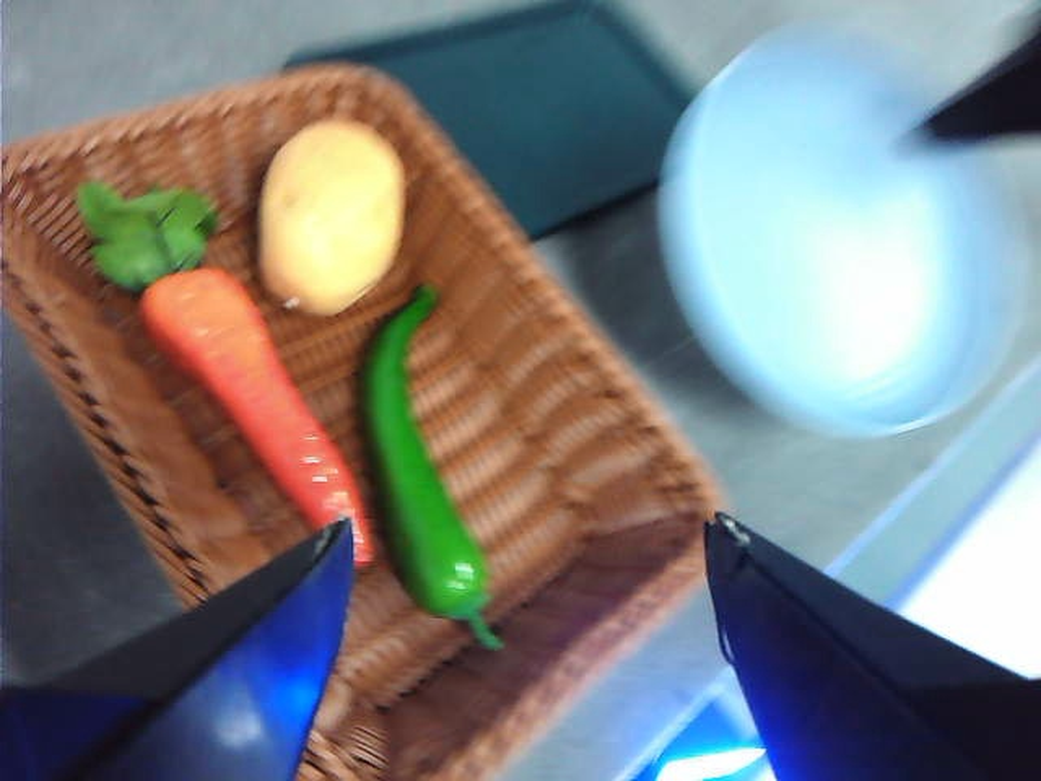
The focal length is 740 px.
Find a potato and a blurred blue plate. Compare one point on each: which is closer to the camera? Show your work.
Potato: at (329, 213), depth ~ 31.0 cm
Blurred blue plate: at (838, 244), depth ~ 38.8 cm
Comparison: 31.0 < 38.8
Closer: potato
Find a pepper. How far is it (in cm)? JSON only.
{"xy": [415, 472], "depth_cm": 29.9}
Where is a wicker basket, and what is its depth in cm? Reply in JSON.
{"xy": [537, 349], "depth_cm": 34.3}
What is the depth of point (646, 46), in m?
0.54
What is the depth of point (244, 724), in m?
0.09
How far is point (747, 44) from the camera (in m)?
0.59
